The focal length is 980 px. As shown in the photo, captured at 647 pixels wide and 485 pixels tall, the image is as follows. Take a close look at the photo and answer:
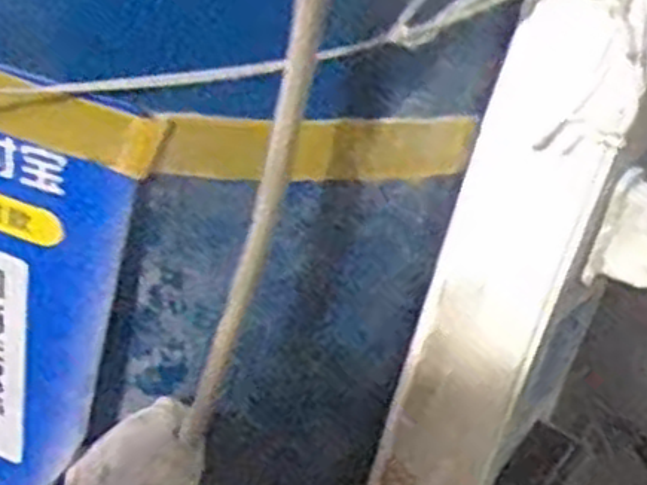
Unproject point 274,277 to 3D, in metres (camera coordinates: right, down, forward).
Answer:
(-0.012, 0.008, 0.239)

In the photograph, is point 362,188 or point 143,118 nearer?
point 143,118

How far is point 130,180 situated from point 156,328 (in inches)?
1.78

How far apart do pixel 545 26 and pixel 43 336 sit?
5.68 inches

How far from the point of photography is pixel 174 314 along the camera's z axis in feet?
0.796

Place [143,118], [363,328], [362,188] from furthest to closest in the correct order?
1. [363,328]
2. [362,188]
3. [143,118]

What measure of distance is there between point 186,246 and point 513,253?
79mm

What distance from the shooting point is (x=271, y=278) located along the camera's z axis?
0.238 metres

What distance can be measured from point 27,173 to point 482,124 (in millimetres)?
108

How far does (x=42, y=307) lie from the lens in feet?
0.805

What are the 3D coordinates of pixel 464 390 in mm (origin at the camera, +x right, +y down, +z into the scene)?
(36, 38, 260)

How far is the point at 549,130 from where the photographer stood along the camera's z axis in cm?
22.9

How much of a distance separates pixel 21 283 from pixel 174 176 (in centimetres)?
5.6

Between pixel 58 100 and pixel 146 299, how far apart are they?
0.057 m

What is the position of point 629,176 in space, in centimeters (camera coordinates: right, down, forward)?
(7.0, -1.5, 23.8)

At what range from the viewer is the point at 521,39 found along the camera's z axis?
229 millimetres

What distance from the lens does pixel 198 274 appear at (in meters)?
0.237

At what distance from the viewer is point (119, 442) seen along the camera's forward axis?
0.250m

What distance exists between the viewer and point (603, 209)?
0.775 feet

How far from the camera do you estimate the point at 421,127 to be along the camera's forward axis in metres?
0.233

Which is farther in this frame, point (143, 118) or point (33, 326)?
point (33, 326)

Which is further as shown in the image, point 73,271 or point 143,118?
point 73,271

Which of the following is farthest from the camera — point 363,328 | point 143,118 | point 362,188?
point 363,328
